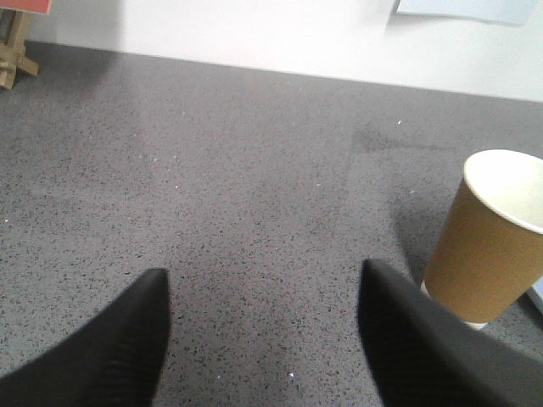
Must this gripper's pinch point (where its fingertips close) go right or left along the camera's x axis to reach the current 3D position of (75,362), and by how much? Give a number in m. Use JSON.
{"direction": "left", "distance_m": 0.032}

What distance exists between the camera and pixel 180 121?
1.695 feet

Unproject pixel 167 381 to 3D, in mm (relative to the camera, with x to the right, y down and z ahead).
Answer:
(-62, 129, 278)

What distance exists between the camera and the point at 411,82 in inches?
25.89

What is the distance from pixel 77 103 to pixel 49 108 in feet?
0.105

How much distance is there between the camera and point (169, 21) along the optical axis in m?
0.592

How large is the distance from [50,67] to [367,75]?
0.458 metres

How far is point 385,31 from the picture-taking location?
605mm

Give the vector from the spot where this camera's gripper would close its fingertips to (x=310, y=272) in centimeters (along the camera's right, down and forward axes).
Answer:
(4.3, 4.5, 24.1)

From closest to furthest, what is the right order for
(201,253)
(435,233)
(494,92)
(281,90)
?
1. (201,253)
2. (435,233)
3. (281,90)
4. (494,92)

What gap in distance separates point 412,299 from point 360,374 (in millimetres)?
235

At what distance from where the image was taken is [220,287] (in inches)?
13.34

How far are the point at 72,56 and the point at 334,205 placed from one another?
1.443 feet

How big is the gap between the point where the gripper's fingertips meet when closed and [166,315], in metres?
0.027

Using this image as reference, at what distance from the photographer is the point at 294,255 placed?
1.227ft

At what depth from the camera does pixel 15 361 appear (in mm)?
280

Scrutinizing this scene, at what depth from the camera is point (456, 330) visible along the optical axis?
0.267ft

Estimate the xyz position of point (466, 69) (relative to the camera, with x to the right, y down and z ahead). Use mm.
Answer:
(312, -178, 642)

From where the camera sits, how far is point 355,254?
384mm

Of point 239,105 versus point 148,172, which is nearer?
point 148,172

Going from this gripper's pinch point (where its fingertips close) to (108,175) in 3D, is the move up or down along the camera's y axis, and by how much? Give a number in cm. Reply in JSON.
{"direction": "up", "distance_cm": 4.1}

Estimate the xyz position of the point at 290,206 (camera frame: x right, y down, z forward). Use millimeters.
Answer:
(30, 21, 423)

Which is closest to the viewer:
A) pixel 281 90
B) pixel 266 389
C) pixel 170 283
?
pixel 266 389

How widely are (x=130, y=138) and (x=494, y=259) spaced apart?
37.7 centimetres

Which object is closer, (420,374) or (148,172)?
(420,374)

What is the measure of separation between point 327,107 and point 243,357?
0.388m

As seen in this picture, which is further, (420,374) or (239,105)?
(239,105)
